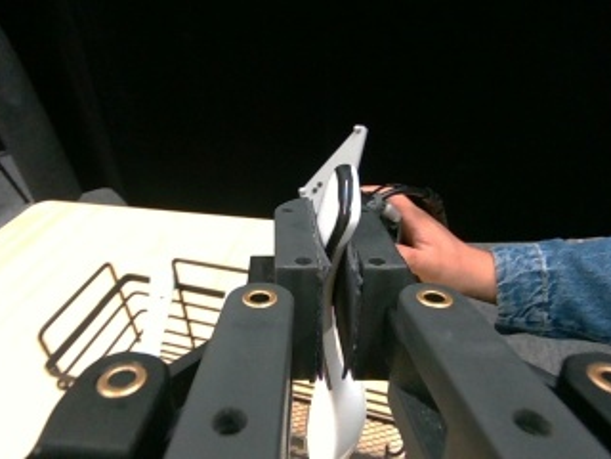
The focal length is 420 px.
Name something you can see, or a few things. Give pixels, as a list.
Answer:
- spoon [337, 415]

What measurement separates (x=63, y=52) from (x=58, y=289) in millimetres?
1058

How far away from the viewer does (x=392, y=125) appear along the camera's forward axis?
98.3 centimetres

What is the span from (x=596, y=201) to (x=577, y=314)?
0.731m

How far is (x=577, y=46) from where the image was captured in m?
0.795

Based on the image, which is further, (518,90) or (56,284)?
(518,90)

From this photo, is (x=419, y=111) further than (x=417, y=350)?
Yes

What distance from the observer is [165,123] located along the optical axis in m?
1.208

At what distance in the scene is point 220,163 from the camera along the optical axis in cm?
121.4

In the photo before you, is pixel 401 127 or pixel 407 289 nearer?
pixel 407 289

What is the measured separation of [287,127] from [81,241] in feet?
2.137

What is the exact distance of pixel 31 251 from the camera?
0.522 metres

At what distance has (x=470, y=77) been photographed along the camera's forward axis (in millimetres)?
876

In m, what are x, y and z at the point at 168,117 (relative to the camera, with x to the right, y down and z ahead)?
(-0.398, -0.325, 1.189)

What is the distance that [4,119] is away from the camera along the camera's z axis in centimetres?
128.9

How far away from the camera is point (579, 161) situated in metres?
0.911

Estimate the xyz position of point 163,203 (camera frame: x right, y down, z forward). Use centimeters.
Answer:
(-49.3, -8.9, 141.2)

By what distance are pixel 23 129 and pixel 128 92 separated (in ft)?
1.426
